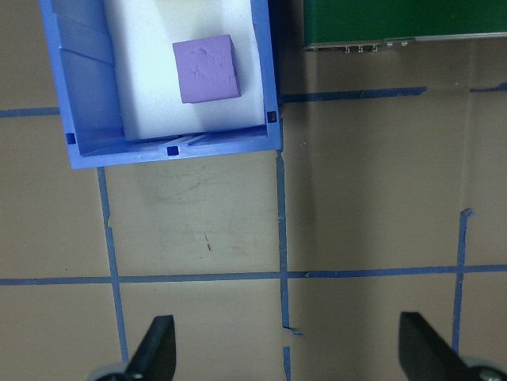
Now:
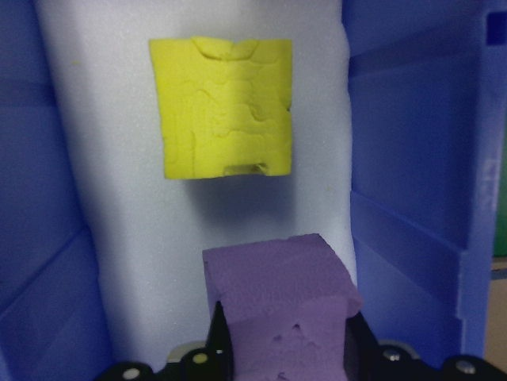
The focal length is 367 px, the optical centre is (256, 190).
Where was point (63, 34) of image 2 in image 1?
out of view
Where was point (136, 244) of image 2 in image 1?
[136, 46]
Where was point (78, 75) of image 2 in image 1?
out of view
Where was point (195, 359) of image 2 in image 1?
on the gripper
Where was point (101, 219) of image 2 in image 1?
[118, 31]
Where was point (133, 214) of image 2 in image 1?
[134, 29]
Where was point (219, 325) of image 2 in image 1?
on the gripper
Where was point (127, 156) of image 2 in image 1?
out of view
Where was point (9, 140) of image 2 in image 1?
out of view
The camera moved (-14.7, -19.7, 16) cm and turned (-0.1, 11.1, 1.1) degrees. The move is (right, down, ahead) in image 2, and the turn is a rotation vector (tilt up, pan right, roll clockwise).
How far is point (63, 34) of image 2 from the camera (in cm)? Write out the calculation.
In image 1: out of view, so can't triangulate
Estimated depth ≈ 19.6 cm
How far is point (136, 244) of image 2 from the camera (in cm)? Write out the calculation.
In image 1: (136, 46)
Lens distortion: small
Without the rotation = (136, 46) rotated by (0.1, -11.1, -1.1) degrees = (48, 36)
Shift in y = 36 − 244 = -208 px
Pixels from centre = 36 − 190 = -154 px
Depth = (focal length × move down − pixels from centre × move ahead) / shift = (367 × (-19.7) − (-154) × 16) / (-208) = (-7229.9 − (-2464)) / (-208) = -4765.9 / (-208) = 22.9 cm
